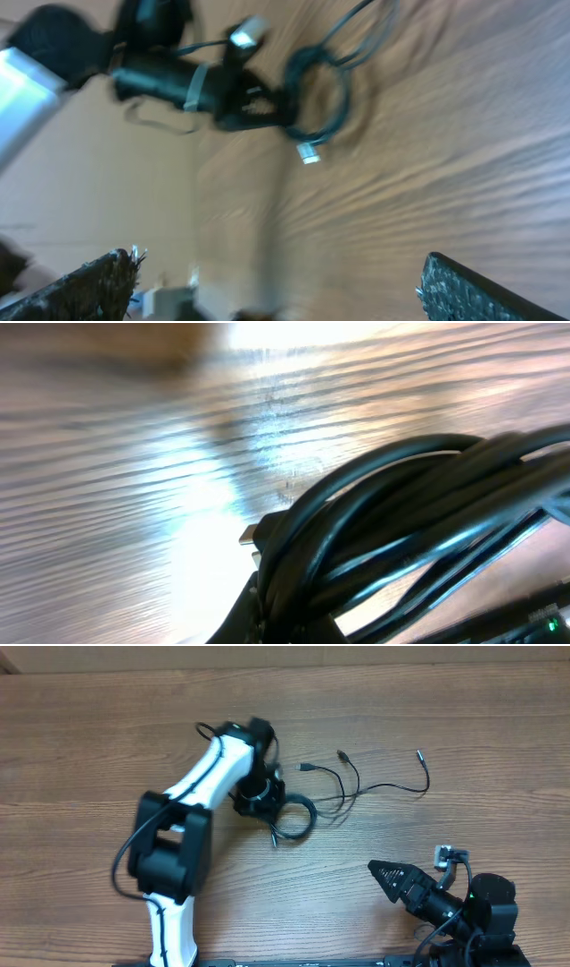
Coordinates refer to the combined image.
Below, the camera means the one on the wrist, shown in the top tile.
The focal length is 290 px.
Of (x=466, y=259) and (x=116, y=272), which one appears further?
(x=466, y=259)

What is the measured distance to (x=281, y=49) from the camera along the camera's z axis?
0.485m

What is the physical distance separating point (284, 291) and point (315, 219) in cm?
13.8

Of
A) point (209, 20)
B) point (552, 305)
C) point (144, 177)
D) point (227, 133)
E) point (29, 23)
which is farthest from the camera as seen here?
point (144, 177)

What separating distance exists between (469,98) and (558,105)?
0.052 m

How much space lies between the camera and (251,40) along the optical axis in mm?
328

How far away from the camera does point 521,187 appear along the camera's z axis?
0.184 m

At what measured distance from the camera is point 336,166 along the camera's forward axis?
1.131 feet

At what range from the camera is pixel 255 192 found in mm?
547

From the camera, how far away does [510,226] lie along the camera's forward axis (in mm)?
188

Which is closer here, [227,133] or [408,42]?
[408,42]

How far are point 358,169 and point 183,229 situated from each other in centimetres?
80.1

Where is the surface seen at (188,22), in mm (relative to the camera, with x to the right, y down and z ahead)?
(-109, -154, 322)

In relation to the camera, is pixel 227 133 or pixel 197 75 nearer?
pixel 197 75

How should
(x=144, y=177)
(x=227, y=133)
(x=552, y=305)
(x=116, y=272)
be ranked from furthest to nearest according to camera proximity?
(x=144, y=177)
(x=227, y=133)
(x=552, y=305)
(x=116, y=272)

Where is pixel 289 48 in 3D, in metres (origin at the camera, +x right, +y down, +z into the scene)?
(0.008, -0.178, 0.460)

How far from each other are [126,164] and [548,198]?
3.275 feet

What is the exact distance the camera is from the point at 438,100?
0.237 m

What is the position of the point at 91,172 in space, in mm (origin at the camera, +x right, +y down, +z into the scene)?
(-584, 37, 868)

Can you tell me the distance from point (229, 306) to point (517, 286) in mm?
569

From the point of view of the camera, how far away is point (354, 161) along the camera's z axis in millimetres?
319

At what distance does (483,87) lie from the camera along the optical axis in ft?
0.680

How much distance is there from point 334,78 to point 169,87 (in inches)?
7.52
